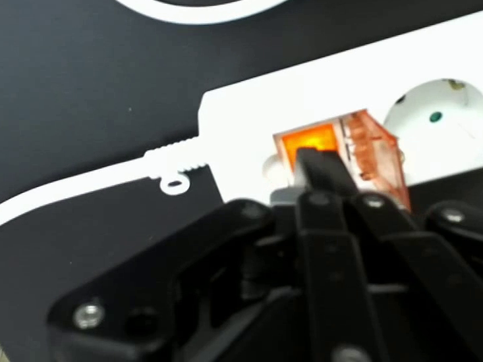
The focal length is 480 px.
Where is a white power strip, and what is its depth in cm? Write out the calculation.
Pixel: (471, 50)
Endpoints: (420, 29), (461, 172)
Size in the image = √((461 - 420)² + (172 - 29)²) = 149 px
Actual size ≈ 5.9 cm
Depth = focal length · actual size / size in the image = 480 · 5.9 / 149 = 19.0 cm
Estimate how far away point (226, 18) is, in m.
0.192
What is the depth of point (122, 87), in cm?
21.1
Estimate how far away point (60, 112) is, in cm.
21.6
